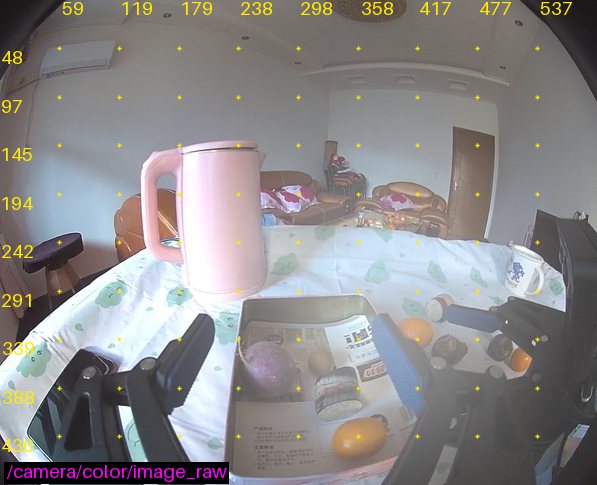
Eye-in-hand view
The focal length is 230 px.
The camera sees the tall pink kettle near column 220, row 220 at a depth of 1.0 feet.
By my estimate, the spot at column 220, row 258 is 1.0 feet from the camera.
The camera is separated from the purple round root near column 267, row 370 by 0.5 feet.
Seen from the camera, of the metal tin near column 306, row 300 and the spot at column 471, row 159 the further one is the spot at column 471, row 159.
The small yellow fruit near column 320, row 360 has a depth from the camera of 0.7 feet.
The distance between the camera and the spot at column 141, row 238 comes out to 4.3 feet.
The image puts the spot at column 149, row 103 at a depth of 5.3 feet.
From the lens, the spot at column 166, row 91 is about 5.6 feet away.
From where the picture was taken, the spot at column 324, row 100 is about 13.0 feet away.
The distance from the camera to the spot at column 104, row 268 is 5.6 feet.
